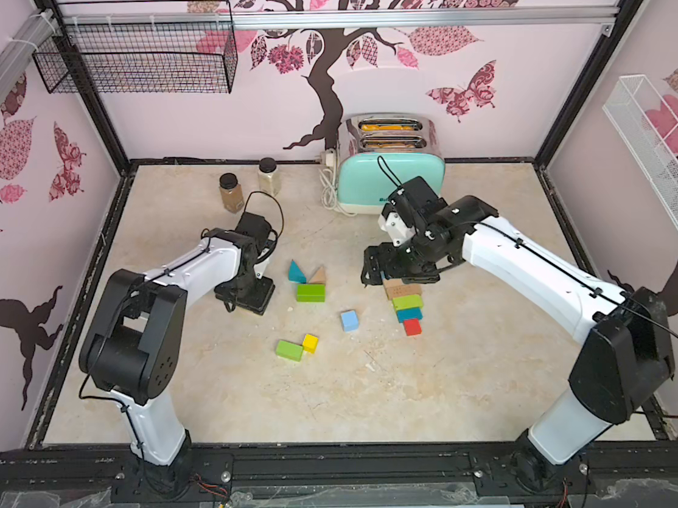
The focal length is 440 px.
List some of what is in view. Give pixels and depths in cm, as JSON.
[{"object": "green block", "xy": [293, 351], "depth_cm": 88.6}, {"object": "teal block", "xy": [403, 315], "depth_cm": 94.5}, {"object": "black base rail", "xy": [653, 479], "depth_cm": 74.6}, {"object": "brown spice jar black lid", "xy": [233, 197], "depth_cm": 108.1}, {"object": "black wire basket", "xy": [70, 61], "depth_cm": 98.5}, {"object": "white toaster power cable", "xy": [327, 170], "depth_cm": 110.1}]
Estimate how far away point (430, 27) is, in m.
0.994
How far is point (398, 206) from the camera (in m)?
0.700
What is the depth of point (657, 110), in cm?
87.0
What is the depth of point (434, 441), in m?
0.794
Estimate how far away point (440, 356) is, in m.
0.888
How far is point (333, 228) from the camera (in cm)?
109.9
